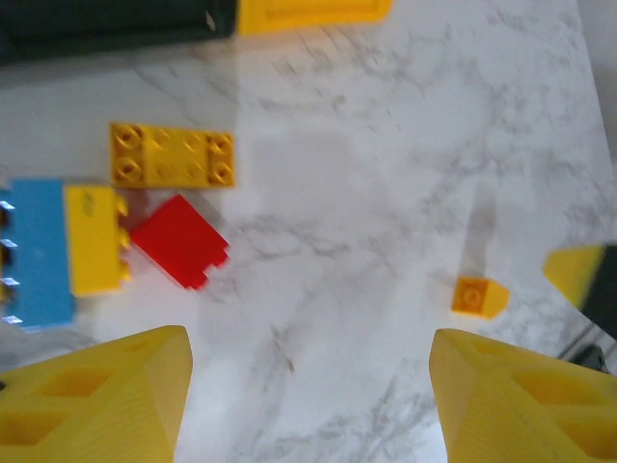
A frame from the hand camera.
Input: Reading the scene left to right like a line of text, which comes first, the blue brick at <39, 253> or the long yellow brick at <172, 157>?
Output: the blue brick
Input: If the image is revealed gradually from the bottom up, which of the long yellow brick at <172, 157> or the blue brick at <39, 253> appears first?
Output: the blue brick
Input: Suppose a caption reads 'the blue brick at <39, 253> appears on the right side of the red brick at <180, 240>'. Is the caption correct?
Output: no
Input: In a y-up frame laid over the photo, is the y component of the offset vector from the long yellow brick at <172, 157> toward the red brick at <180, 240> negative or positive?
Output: negative
